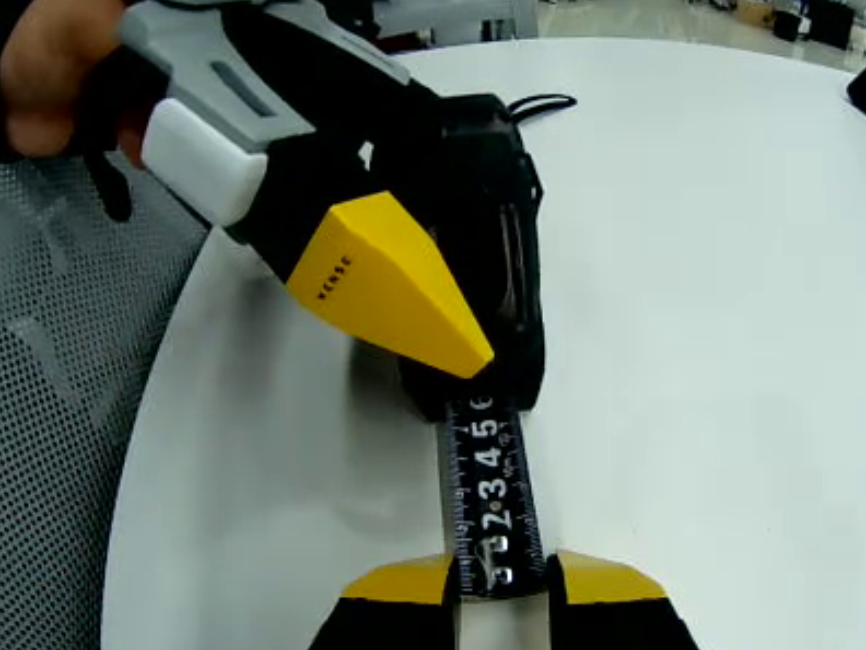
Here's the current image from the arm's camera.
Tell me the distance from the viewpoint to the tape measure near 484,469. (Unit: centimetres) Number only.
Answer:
12.7
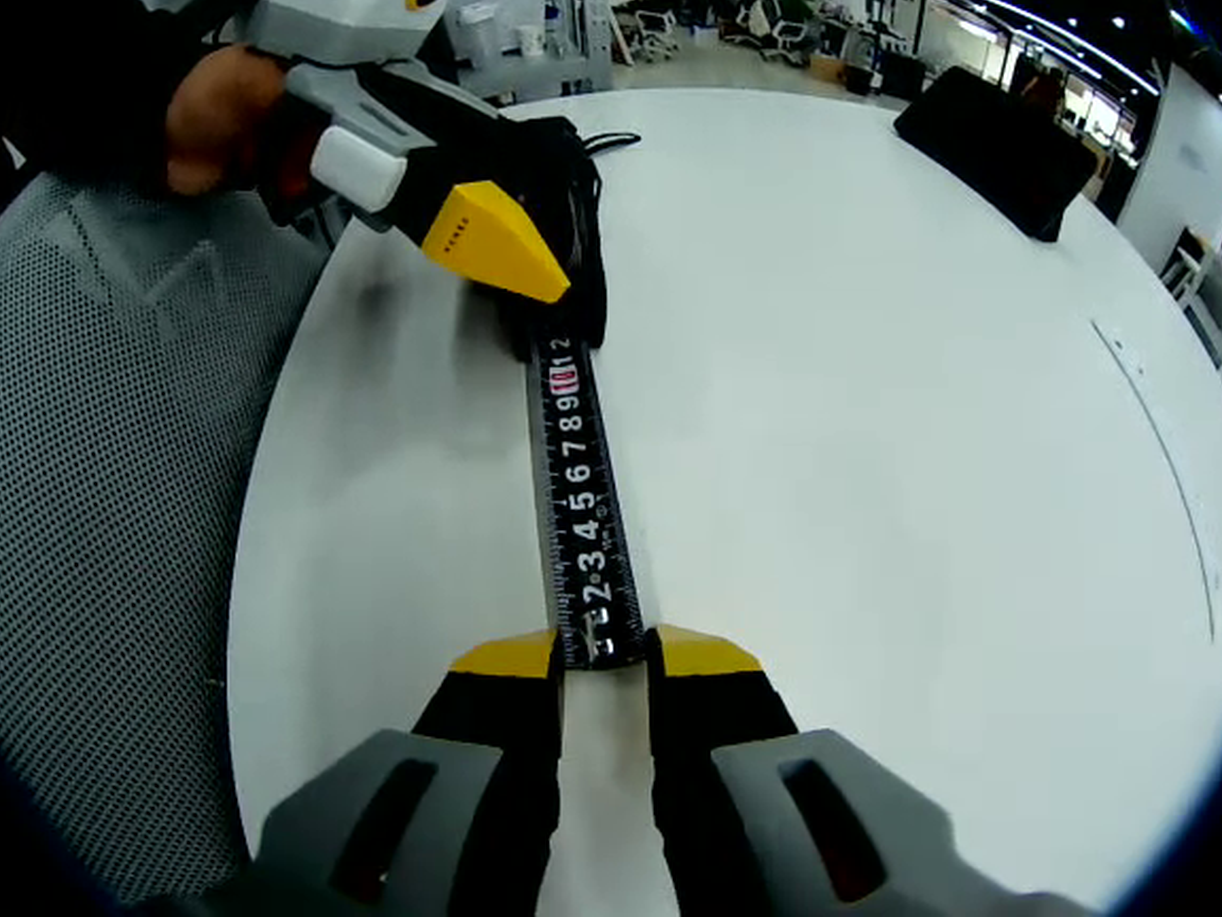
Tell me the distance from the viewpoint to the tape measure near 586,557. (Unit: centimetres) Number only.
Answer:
12.7
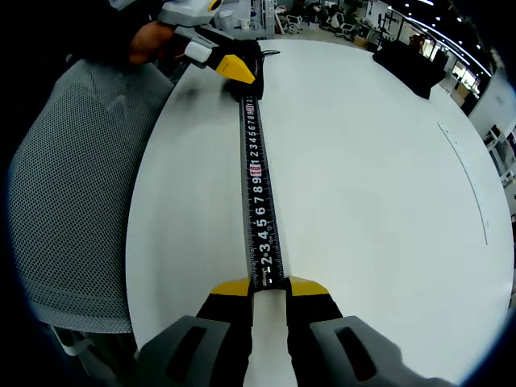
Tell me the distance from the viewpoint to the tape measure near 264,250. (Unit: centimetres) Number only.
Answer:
12.1
